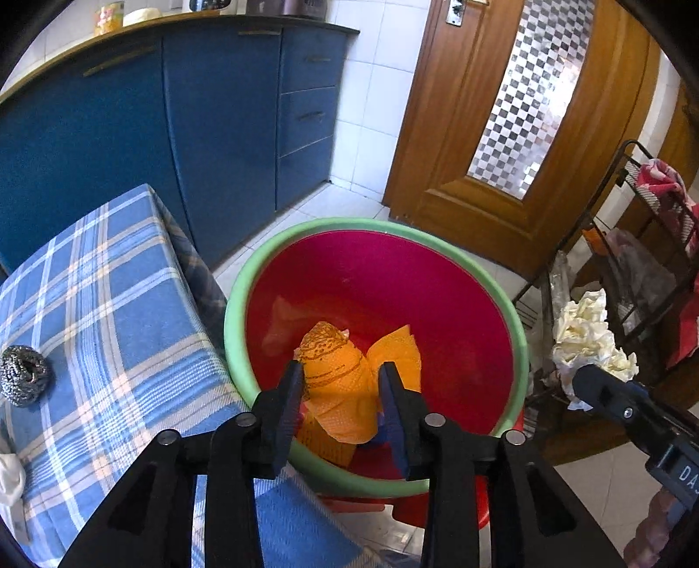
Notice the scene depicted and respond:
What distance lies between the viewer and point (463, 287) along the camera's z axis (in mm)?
266

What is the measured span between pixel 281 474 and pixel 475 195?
1.058 meters

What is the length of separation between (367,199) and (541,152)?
32.18 inches

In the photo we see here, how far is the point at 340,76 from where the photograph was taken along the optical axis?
0.817 meters

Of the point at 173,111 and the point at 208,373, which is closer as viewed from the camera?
the point at 208,373

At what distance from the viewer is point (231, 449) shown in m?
0.063

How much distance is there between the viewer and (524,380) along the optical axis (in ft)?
0.589

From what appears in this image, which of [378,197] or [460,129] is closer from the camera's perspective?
[460,129]

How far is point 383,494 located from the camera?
0.124 metres

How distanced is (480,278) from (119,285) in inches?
12.84

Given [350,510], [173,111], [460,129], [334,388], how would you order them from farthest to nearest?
1. [460,129]
2. [173,111]
3. [350,510]
4. [334,388]

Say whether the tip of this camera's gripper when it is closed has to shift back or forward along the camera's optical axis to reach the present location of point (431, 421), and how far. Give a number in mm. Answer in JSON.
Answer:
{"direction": "back", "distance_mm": 55}

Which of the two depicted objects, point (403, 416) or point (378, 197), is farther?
point (378, 197)

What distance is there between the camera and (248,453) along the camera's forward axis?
0.067 meters

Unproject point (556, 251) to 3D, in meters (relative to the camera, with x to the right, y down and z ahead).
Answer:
(0.637, -0.140, 0.611)

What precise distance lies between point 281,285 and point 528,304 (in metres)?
0.942

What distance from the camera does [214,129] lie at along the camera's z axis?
0.527 metres

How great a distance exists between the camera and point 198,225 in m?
0.671

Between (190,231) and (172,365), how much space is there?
0.660 m

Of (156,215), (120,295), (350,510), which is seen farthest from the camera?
(350,510)

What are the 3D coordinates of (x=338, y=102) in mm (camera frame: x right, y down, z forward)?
(-22, -834, 929)

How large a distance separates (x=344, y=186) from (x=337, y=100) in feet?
1.449

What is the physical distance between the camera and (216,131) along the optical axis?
539 millimetres

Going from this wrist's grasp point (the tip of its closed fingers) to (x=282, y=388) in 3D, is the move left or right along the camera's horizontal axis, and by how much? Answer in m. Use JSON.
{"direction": "left", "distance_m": 0.023}

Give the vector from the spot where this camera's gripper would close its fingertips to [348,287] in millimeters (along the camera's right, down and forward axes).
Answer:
(7, -48, 193)

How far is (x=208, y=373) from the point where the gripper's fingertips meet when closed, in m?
0.075

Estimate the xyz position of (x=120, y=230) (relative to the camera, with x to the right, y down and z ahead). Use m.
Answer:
(-0.219, -0.067, 0.190)
